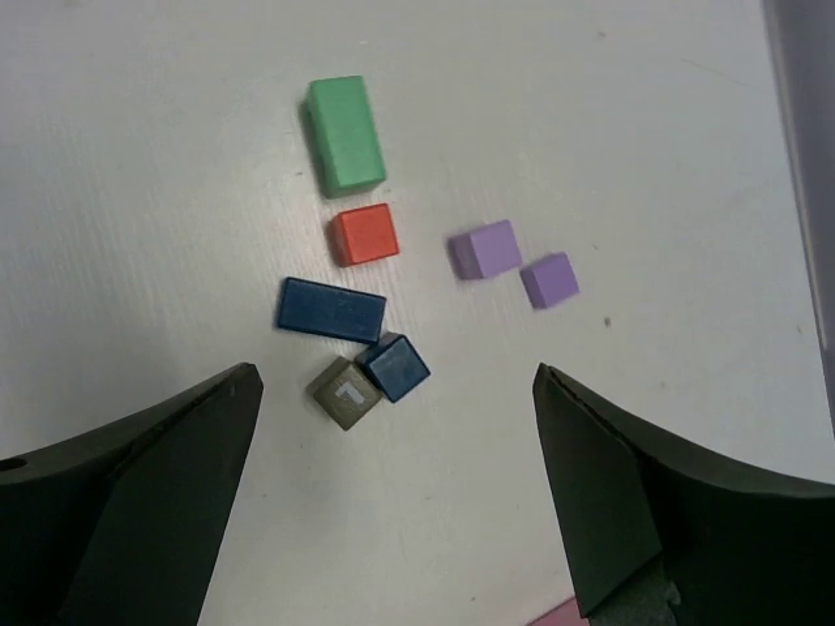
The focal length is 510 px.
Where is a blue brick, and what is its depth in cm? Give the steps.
Position in the image: (311, 307)
Endpoints: (280, 301), (382, 321)
Size in the image = √((382 - 280)² + (321 - 301)²) = 104 px
True size ≈ 5.9 cm
Distance = focal length · true size / size in the image = 510 · 5.9 / 104 = 28.9 cm
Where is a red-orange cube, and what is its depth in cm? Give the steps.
Position in the image: (363, 234)
Endpoints: (334, 241), (393, 228)
Size in the image = √((393 - 334)² + (241 - 228)²) = 60 px
True size ≈ 3.4 cm
Distance = focal length · true size / size in the image = 510 · 3.4 / 60 = 28.9 cm
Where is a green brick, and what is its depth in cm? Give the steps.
Position in the image: (337, 101)
Endpoints: (334, 78), (356, 191)
Size in the image = √((356 - 334)² + (191 - 78)²) = 115 px
True size ≈ 6.1 cm
Distance = focal length · true size / size in the image = 510 · 6.1 / 115 = 27.1 cm
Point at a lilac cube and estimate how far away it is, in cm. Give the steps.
Position in the image: (485, 251)
Endpoints: (453, 262), (515, 242)
Size in the image = √((515 - 453)² + (262 - 242)²) = 65 px
True size ≈ 4.3 cm
Distance = focal length · true size / size in the image = 510 · 4.3 / 65 = 33.7 cm
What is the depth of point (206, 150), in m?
0.283
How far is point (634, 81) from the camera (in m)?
0.376
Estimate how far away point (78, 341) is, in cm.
26.6
